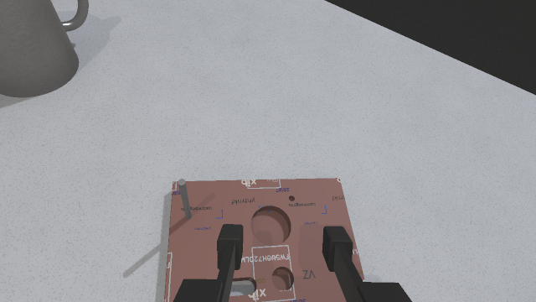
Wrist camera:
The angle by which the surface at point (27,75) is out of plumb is 0 degrees.
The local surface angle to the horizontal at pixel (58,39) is 90 degrees.
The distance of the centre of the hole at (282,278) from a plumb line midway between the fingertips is 1.8 cm.
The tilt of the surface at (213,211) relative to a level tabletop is 0 degrees.
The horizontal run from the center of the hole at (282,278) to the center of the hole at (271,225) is 4.2 cm.
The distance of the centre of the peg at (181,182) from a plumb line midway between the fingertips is 7.2 cm.
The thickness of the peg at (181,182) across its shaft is 0.5 cm.
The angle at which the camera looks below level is 57 degrees.
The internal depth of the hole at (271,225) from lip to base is 1.0 cm.
